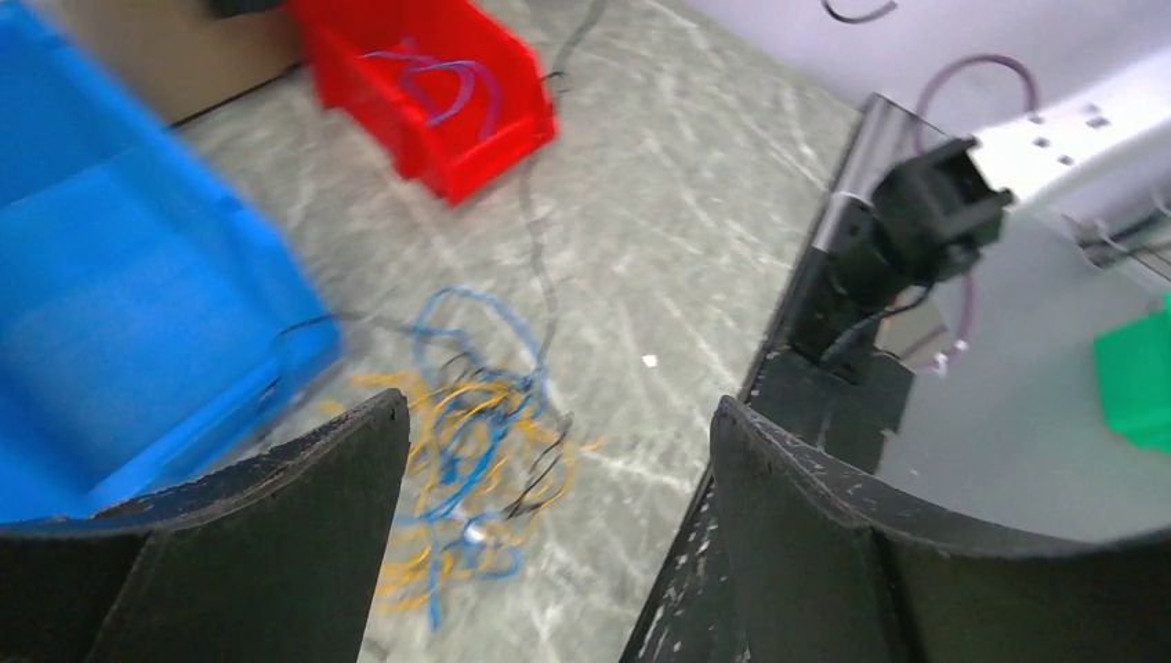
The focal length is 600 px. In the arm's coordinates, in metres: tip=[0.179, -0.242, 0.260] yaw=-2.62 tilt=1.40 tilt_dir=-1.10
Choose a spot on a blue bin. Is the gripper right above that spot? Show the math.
Blue bin: pixel (160, 355)
Spot straight below the gripper: (465, 555)
Gap right in the image: about -0.196 m
Gap up in the image: about 0.103 m
Image right, in the arm's axes = (cos(yaw), sin(yaw)) = (cos(-2.62), sin(-2.62)) = (-0.867, -0.498)
Image up, in the arm's axes = (-sin(yaw), cos(yaw)) = (0.498, -0.867)
Move = gap right * image right + gap up * image up = -0.196 * (-0.867, -0.498) + 0.103 * (0.498, -0.867) = (0.221, 0.008) m
Target = tip + move = (0.179, -0.242) + (0.221, 0.008) = (0.400, -0.234) m
Distance to move = sqrt(0.221^2 + 0.008^2) = 0.221 m
Lined up (within 0.02 m)? 0.221 >= 0.02, so no
